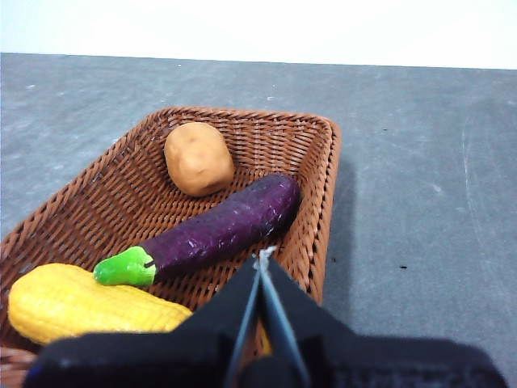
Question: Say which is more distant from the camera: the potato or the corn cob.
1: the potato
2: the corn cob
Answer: 1

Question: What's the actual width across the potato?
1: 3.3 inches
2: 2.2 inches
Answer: 2

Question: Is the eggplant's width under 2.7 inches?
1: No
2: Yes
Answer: 2

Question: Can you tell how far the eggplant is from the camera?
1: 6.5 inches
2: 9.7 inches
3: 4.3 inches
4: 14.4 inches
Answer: 2

